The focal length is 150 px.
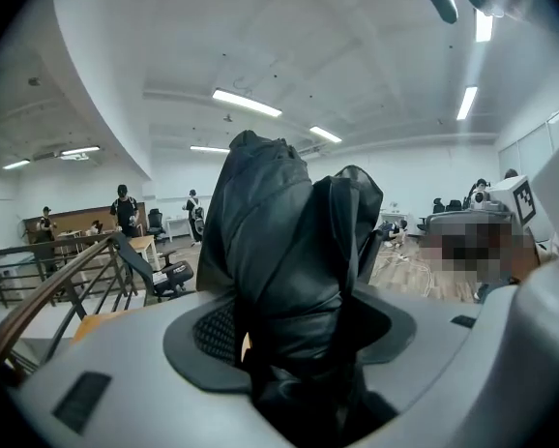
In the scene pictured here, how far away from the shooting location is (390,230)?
10.653 ft

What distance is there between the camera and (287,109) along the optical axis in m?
3.432

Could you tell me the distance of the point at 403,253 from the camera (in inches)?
109.17

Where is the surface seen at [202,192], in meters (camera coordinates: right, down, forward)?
(-3.126, -1.264, 5.491)

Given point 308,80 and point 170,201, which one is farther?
point 170,201

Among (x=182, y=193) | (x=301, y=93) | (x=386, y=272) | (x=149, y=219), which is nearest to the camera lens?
(x=386, y=272)

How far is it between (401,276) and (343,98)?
4.306m

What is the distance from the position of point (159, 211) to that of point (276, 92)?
17.493 ft

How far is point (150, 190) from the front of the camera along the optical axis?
4.138 m

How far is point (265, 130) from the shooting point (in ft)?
14.626

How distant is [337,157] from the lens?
5.345 meters

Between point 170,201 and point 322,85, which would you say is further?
point 170,201

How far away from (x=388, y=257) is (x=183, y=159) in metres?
7.078

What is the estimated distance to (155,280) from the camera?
4.685 ft

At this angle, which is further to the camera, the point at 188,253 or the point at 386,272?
the point at 188,253

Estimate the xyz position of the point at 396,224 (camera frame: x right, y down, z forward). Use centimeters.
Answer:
(303.5, 3.7, 319.1)

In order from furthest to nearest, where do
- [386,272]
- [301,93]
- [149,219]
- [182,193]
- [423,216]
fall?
[182,193]
[149,219]
[423,216]
[301,93]
[386,272]

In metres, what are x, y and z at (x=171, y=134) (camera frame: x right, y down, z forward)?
(-3.405, -2.715, 3.528)

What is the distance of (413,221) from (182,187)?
26.905 ft

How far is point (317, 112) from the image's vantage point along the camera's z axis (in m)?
3.591

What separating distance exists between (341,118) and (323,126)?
2.419 feet

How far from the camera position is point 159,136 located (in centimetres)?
328.9

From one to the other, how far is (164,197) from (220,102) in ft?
12.791
